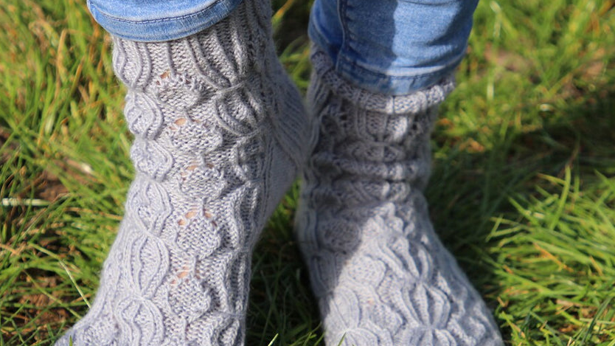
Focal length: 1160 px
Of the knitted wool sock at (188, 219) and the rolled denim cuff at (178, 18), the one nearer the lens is the rolled denim cuff.
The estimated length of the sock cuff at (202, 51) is 0.09 m.
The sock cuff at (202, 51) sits 0.65 m from the camera.
